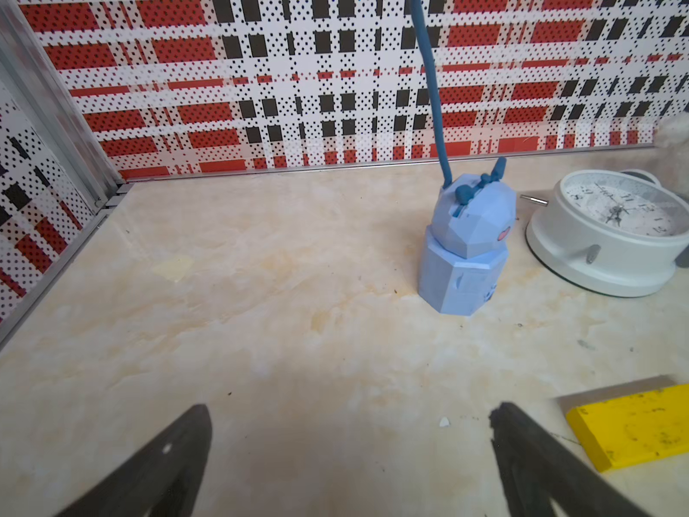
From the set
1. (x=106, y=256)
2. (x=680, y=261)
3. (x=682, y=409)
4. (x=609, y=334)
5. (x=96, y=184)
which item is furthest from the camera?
(x=96, y=184)

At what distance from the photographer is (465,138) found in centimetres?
45.9

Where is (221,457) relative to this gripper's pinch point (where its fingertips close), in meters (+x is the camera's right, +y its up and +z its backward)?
(-0.073, -0.059, -0.076)

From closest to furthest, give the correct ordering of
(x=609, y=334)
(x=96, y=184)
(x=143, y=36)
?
(x=609, y=334) < (x=143, y=36) < (x=96, y=184)

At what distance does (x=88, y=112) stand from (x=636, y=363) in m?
0.610

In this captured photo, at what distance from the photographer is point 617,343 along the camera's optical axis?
0.210 m

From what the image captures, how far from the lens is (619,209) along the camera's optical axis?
250 millimetres

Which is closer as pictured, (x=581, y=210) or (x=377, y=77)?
(x=581, y=210)

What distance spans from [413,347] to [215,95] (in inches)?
14.87

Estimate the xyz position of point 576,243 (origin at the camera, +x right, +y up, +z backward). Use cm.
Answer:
(19.3, 1.2, -23.8)

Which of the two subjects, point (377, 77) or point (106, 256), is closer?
point (106, 256)

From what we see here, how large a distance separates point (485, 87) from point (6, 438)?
0.576 meters

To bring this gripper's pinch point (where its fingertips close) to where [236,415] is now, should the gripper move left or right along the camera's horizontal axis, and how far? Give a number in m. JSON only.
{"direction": "left", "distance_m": 0.071}

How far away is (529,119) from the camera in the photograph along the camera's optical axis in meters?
0.449

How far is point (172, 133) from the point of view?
0.404m

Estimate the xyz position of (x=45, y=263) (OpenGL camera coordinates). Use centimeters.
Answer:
(-34.7, -0.5, -34.5)

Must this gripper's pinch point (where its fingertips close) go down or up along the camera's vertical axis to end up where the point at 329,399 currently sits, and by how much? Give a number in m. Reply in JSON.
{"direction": "down", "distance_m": 0.037}

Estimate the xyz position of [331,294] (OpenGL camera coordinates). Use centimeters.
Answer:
(-1.1, -2.9, -25.2)

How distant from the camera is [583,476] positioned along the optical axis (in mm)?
64

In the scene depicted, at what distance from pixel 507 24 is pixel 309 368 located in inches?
17.61

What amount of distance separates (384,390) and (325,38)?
374 millimetres

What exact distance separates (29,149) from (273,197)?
0.900 feet

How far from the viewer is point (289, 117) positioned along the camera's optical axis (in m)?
0.411

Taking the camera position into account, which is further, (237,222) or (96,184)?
(96,184)

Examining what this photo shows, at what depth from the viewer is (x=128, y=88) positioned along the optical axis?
364mm

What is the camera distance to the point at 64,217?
1.217 ft

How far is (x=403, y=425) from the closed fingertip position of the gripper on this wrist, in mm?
102
